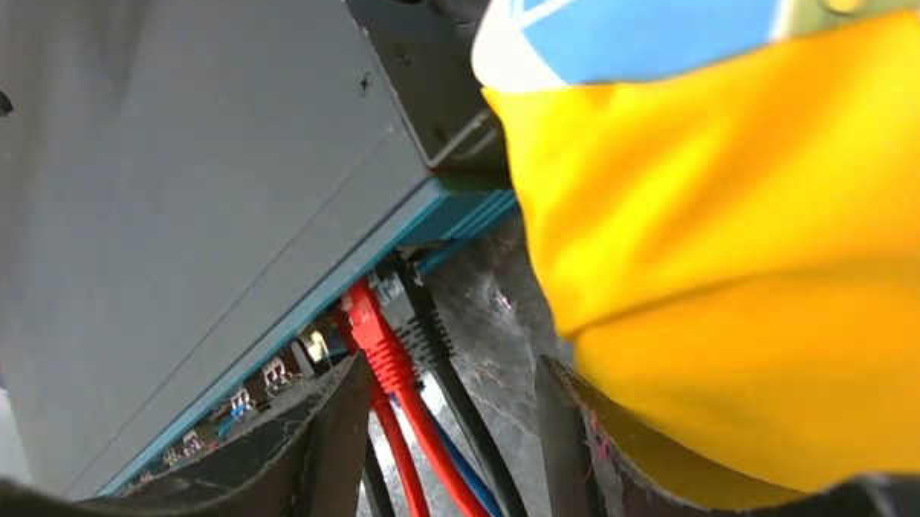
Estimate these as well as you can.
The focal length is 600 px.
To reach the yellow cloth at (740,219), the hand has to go right.
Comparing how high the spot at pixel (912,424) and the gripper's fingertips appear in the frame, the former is lower.
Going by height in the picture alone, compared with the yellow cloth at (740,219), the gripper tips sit lower.
